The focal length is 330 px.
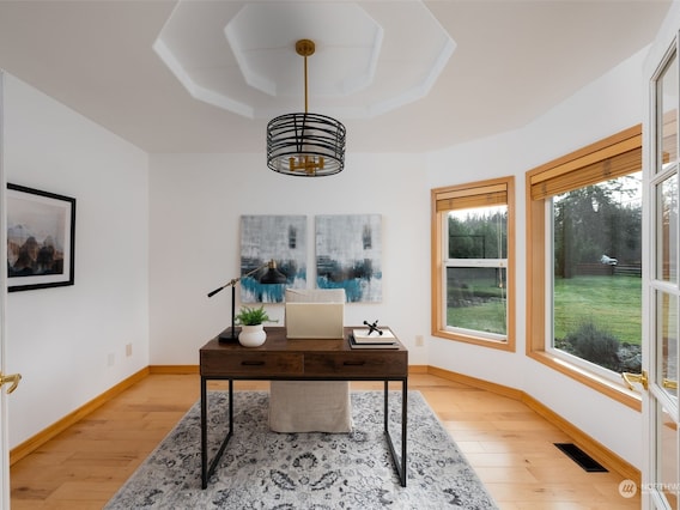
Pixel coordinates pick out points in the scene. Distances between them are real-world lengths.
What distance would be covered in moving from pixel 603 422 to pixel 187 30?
11.1ft

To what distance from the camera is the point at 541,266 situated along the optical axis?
2847 millimetres

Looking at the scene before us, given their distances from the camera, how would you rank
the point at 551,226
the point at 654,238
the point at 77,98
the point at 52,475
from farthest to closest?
the point at 551,226
the point at 77,98
the point at 52,475
the point at 654,238

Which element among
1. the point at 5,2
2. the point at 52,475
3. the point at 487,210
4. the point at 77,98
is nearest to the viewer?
the point at 5,2

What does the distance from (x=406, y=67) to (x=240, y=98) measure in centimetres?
124

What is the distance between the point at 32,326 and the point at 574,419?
381 cm

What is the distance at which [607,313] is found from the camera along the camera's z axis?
2.34 meters

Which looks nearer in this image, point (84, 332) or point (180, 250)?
point (84, 332)

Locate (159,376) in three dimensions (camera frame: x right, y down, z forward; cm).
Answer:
(-193, 130, 343)

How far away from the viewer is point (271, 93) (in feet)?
7.89

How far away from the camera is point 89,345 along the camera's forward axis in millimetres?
2660

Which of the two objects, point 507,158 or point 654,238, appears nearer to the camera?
point 654,238

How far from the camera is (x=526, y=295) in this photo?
292cm

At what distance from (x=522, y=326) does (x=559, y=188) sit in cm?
121

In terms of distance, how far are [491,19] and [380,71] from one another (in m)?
0.76

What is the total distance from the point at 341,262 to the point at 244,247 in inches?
41.5

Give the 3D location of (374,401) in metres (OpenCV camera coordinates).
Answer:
(0.29, 1.28, 2.90)

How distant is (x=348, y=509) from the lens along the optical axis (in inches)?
65.4

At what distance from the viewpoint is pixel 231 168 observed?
3520 mm

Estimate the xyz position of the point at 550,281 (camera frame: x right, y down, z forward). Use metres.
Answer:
(1.73, 0.22, 2.81)

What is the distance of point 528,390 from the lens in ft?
9.57

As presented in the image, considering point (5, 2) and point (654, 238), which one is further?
point (5, 2)

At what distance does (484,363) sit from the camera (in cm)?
323
